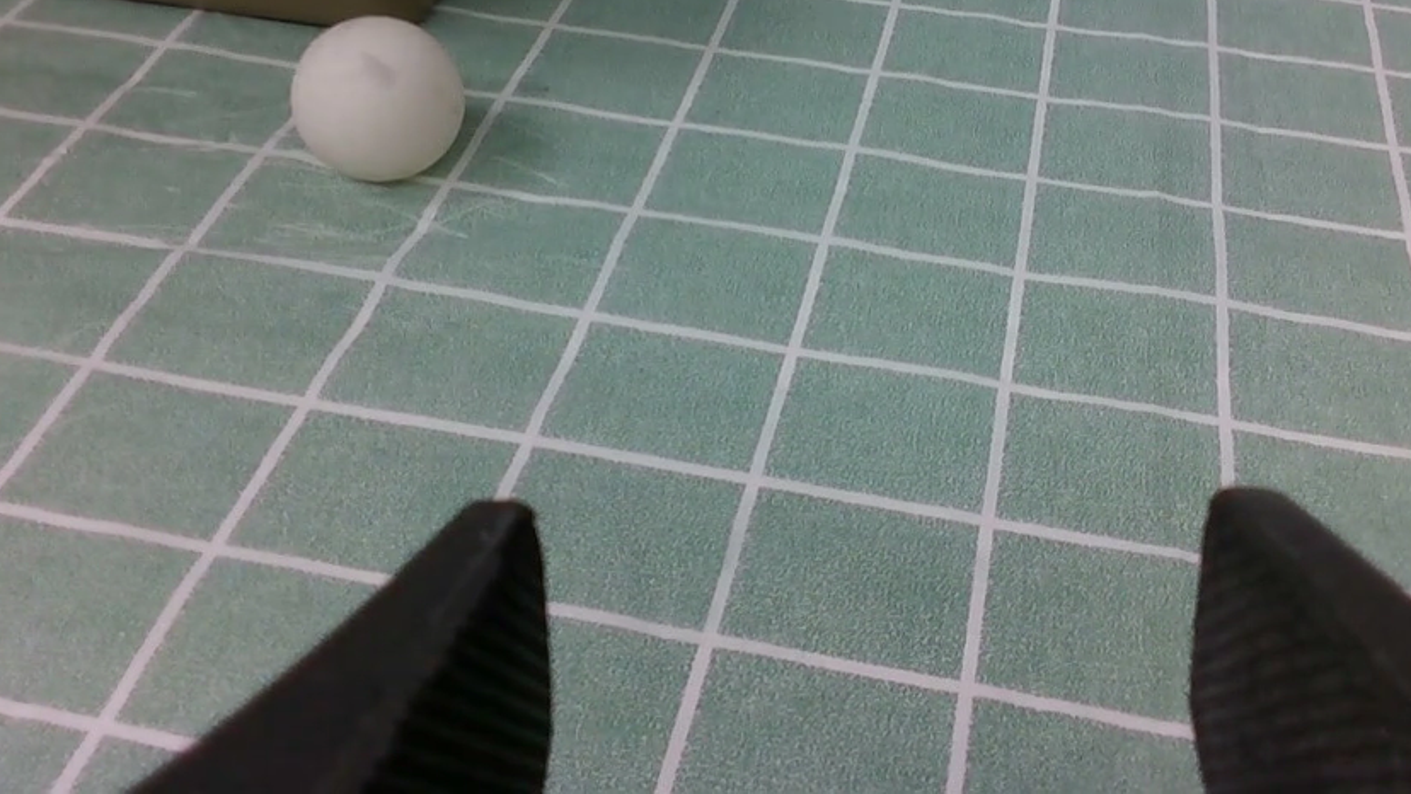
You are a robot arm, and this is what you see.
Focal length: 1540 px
the small white plastic ball at pixel [379, 92] broader than 90 millimetres
No.
Estimate the distance from the camera to the small white plastic ball at pixel [379, 92]. Roughly is fine. Spell it out.
Three hundred fifty-six millimetres.
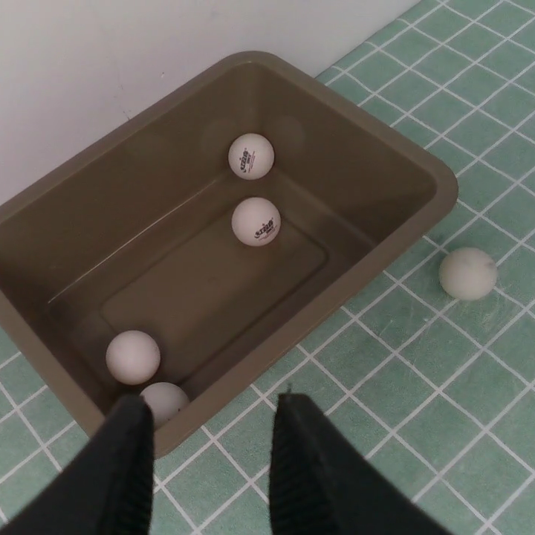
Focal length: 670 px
the olive-brown plastic box broader than 700 millimetres
No.
Estimate the distance from the camera to the olive-brown plastic box. Roughly is fine. Spell it out.
Five hundred seventy-four millimetres.
